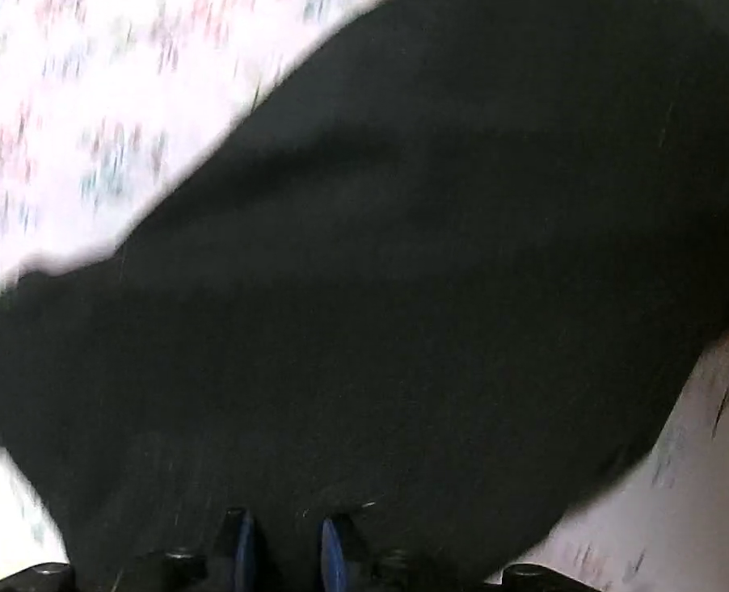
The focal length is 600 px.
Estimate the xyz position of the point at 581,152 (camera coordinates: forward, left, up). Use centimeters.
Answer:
(21.1, -8.1, 5.5)

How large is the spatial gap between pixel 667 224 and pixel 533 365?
2.98 inches

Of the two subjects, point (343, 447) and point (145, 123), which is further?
point (145, 123)

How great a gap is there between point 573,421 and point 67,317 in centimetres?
18.4

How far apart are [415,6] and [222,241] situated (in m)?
0.13

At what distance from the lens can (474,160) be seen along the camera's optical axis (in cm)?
21.2

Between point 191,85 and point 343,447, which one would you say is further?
point 191,85

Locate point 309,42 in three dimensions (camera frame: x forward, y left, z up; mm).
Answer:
(245, 20, 111)

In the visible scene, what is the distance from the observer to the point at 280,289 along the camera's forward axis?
202 millimetres

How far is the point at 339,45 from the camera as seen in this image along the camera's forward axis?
9.21 inches

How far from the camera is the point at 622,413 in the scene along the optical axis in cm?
19.0

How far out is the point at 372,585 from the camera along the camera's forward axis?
9.1 cm

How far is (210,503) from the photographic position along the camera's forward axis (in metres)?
0.17

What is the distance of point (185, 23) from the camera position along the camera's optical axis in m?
0.26

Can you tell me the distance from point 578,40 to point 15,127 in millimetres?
257

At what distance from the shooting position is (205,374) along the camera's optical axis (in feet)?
0.64

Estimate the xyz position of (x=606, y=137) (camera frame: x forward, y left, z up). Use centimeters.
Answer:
(21.2, -9.3, 6.2)

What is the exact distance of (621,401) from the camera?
19.1 cm

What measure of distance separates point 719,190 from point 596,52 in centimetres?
7.2

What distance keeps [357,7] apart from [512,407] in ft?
0.60
